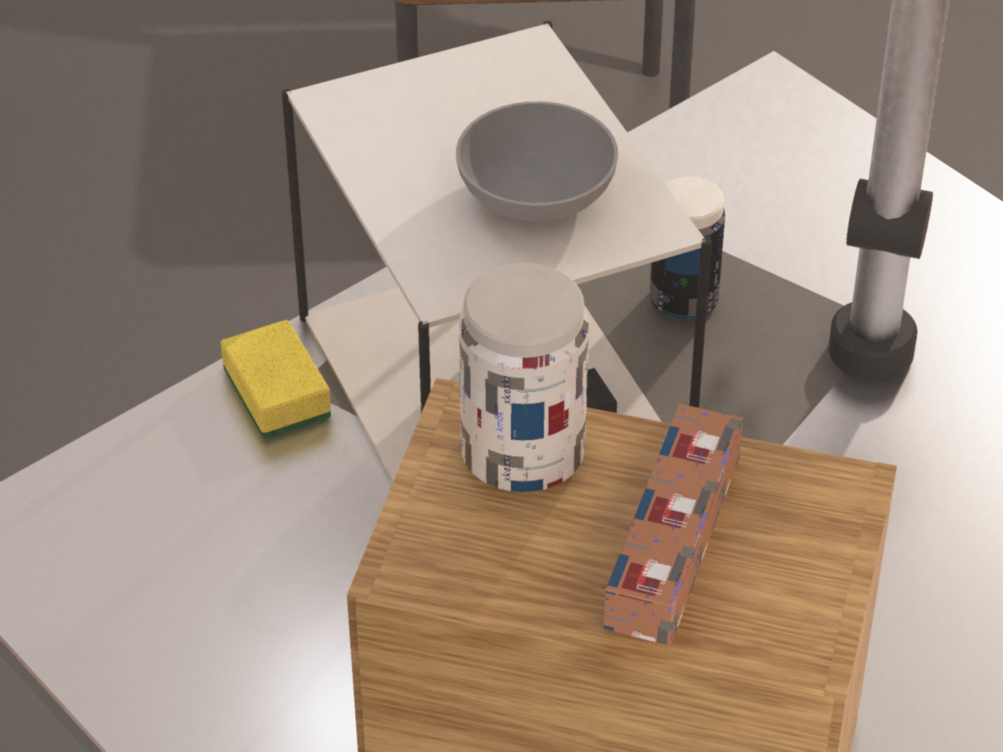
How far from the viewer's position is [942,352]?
2241 millimetres

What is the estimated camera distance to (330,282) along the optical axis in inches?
143.78

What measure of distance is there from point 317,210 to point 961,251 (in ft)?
5.237

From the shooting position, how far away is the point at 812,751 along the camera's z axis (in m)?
1.644

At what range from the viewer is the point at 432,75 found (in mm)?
2106

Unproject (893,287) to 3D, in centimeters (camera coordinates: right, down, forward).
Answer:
(33.3, -7.6, 215.5)

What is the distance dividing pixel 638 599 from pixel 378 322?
703mm

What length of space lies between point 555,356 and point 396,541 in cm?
17.2

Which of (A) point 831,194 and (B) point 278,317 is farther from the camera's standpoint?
(B) point 278,317

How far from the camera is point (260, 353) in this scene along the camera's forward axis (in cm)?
219.2

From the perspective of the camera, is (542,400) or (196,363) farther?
(196,363)

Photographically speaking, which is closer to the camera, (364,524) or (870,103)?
(364,524)

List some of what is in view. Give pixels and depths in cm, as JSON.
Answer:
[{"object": "sponge", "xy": [276, 378], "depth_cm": 217.0}, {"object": "jar", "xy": [523, 377], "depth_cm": 164.7}]

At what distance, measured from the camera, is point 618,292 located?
2.297 meters

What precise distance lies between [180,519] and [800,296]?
600 mm

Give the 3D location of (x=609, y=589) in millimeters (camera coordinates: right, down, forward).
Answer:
(69, 136, 1618)

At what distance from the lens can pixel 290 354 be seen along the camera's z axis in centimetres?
219.1

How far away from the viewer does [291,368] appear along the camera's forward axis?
2178 millimetres
